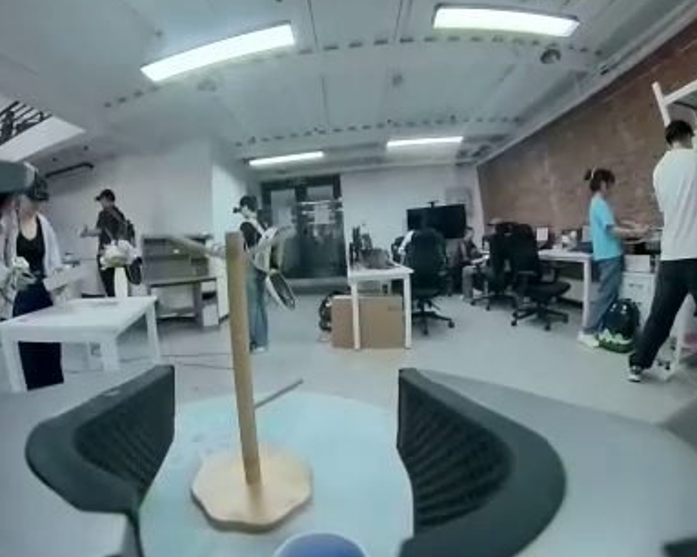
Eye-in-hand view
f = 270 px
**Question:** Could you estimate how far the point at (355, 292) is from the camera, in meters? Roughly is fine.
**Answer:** ~2.63 m.

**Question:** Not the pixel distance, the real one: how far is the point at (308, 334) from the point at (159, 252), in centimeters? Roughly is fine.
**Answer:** ~216 cm.

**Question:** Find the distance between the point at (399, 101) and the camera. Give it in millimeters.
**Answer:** ~3252 mm.

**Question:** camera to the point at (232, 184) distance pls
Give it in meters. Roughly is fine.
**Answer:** ~4.16 m.

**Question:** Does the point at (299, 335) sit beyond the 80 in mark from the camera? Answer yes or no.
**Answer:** Yes.

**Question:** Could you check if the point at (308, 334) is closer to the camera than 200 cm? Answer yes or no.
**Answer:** No.

